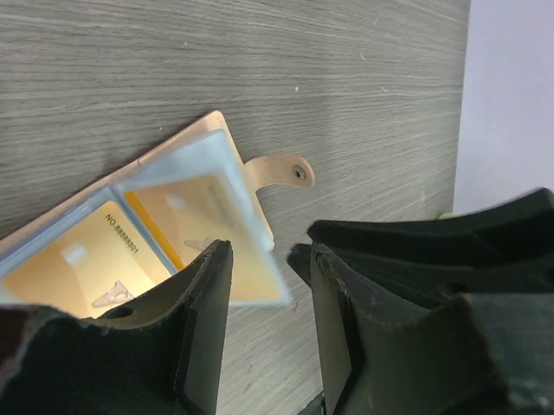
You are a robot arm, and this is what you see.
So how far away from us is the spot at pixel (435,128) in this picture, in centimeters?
That's 44.7 cm.
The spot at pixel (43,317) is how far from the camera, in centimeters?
I'd estimate 3.4 cm.
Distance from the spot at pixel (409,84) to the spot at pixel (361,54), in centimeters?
I'd say 10.4 cm.
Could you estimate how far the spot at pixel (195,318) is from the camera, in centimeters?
Roughly 8.3 cm.
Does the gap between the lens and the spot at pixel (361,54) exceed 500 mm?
Nope
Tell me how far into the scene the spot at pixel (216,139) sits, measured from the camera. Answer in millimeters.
It's 184 mm away.
